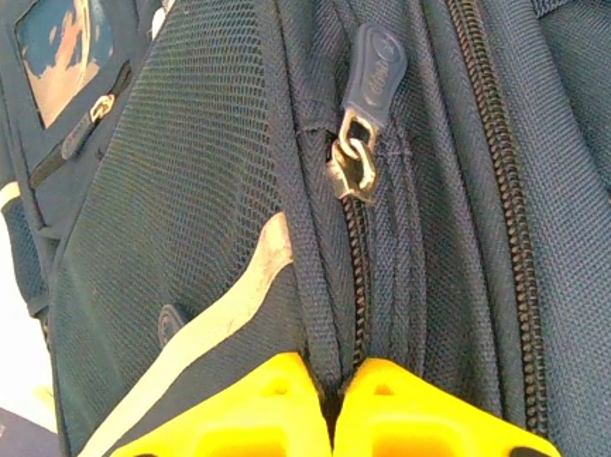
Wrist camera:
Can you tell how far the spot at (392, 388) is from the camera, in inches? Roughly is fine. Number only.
3
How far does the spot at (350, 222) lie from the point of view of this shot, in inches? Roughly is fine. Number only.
4
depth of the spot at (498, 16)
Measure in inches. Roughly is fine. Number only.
4
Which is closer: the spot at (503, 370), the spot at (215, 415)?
spot at (215, 415)
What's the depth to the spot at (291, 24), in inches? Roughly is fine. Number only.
4
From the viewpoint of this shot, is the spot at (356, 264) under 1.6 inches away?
Nope.
